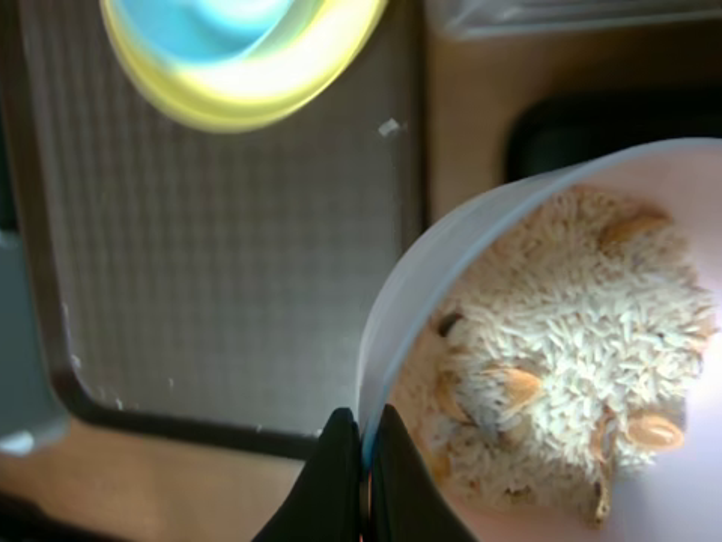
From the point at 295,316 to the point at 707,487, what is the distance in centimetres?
22.4

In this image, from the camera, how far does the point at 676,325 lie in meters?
0.13

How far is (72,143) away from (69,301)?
0.12 meters

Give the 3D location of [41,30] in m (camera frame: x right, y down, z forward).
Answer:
(-0.225, -0.169, 0.337)

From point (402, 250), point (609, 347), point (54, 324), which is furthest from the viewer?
point (54, 324)

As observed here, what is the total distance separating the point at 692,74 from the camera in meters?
0.22

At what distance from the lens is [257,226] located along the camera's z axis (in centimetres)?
30.6

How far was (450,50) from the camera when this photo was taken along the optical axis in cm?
25.0

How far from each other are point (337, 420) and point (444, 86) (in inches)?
8.28

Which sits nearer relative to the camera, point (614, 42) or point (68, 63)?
point (614, 42)

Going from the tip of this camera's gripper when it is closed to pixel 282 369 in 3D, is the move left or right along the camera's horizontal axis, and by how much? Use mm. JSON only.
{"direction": "left", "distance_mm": 50}

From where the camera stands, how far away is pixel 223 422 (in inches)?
13.49

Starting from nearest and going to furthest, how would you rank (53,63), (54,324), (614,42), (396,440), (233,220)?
(396,440), (614,42), (233,220), (53,63), (54,324)

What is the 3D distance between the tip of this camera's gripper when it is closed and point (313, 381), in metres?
0.22

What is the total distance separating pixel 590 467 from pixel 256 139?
245 millimetres

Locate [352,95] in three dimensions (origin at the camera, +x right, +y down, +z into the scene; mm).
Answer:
(-5, -98, 271)

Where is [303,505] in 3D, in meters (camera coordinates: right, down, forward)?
(-0.007, 0.030, 0.062)

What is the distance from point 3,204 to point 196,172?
15.7 cm

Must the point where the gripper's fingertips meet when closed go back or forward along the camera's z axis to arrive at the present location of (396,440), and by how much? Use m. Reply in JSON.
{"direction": "back", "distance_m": 0.019}

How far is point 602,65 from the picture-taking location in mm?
229

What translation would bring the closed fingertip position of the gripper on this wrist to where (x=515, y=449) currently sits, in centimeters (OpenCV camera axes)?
(4.4, 1.5, 4.1)

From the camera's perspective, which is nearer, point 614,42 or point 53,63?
point 614,42

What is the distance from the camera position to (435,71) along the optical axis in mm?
254

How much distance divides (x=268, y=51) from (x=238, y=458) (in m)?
0.27

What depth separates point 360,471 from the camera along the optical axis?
72 millimetres

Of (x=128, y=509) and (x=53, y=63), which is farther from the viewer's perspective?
(x=128, y=509)

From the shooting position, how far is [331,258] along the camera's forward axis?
29.3cm
